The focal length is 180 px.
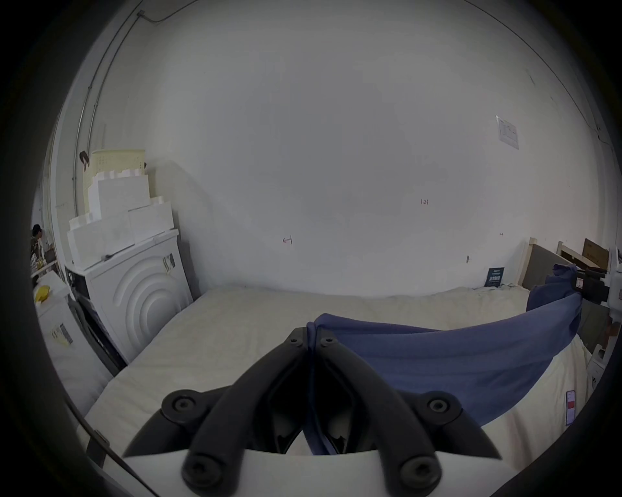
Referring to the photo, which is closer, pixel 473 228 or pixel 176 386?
pixel 176 386

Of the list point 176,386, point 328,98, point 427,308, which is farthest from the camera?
point 427,308

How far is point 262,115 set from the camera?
0.683 metres

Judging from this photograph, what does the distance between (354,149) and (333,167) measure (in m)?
0.123

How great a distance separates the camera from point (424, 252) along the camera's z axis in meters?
0.800

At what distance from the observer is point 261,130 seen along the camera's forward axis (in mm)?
710

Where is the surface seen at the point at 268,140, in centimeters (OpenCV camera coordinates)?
(-19.6, -49.0, 72.4)

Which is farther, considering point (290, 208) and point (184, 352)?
point (290, 208)

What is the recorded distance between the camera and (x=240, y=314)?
0.706m

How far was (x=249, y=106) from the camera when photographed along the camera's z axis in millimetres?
672

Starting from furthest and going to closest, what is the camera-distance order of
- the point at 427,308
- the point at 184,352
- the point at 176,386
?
the point at 427,308 → the point at 184,352 → the point at 176,386

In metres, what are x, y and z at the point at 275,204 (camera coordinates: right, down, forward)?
(-0.166, -0.206, 0.820)

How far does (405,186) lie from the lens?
2.363 ft

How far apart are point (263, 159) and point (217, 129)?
1.073 feet

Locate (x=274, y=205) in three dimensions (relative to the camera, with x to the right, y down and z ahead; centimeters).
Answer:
(-16.8, -20.2, 82.1)

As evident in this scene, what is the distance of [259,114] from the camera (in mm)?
684

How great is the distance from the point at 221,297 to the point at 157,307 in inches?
13.33

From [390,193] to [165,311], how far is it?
47.39 inches

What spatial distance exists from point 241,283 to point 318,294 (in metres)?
0.436

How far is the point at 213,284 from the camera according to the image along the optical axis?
3.313 feet

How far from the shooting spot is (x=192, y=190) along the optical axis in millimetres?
844

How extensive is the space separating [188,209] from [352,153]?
91.1cm

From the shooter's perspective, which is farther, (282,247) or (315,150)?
(282,247)
